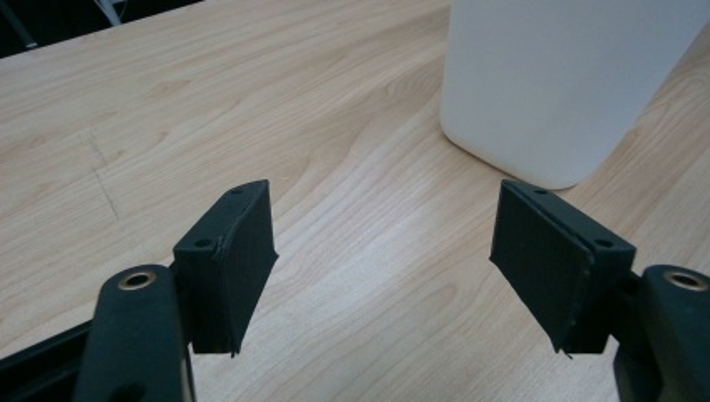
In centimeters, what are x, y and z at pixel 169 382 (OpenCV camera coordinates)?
(-2.4, 2.4, 4.7)

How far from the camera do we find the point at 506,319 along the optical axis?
17.0 cm

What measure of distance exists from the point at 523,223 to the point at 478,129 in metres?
0.147

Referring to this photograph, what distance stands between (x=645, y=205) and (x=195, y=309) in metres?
0.248

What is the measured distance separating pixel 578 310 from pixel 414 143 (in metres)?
0.193

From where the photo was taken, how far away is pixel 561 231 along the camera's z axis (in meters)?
0.080

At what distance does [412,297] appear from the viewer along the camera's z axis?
179 mm

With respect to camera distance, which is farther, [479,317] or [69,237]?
[69,237]

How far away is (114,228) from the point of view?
216mm

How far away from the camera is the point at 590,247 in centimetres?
7.3

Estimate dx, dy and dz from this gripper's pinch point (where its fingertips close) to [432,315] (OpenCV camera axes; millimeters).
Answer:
(27, 52, 61)

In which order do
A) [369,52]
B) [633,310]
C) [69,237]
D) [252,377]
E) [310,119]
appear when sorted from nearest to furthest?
1. [633,310]
2. [252,377]
3. [69,237]
4. [310,119]
5. [369,52]

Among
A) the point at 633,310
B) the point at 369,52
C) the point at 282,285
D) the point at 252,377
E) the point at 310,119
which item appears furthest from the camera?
the point at 369,52

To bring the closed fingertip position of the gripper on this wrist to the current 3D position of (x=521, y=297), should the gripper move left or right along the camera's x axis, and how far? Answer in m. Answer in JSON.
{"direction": "right", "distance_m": 0.034}

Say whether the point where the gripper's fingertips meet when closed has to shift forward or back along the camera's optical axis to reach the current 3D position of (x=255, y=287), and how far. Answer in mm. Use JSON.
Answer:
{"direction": "back", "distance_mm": 20}

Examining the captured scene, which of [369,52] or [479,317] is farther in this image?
[369,52]

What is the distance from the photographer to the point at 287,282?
187mm

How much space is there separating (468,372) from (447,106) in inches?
6.20

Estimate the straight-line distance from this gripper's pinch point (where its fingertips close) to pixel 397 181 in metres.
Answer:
0.123

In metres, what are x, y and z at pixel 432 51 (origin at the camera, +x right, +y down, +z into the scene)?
(0.075, -0.145, 0.349)

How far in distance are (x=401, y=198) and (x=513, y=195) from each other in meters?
0.126

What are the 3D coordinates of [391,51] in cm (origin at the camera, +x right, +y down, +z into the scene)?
(3.5, -14.6, 35.2)

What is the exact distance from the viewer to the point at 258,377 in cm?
15.7

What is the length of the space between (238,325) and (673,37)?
0.660 ft

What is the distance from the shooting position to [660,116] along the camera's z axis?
0.882ft

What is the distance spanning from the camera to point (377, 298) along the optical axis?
0.179m

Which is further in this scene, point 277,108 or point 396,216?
point 277,108
